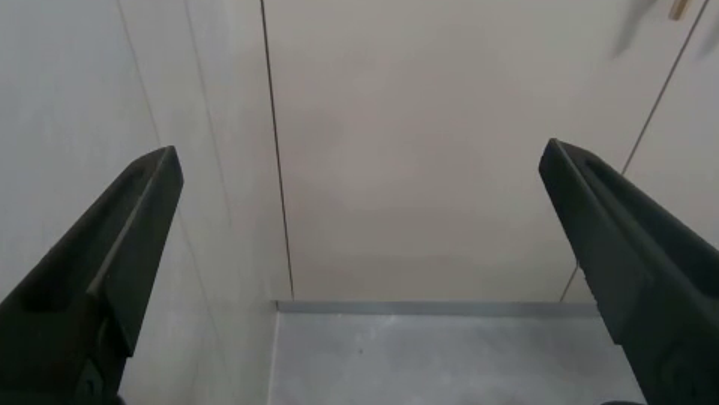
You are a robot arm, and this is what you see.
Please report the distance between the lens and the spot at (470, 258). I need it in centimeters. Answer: 66.6 centimeters
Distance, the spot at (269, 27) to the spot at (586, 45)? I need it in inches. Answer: 11.5 inches
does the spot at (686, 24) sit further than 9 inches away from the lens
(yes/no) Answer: yes
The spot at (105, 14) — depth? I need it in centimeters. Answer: 18.8 centimeters
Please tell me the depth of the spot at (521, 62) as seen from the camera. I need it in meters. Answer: 0.465 meters
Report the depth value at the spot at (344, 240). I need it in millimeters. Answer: 619 millimeters
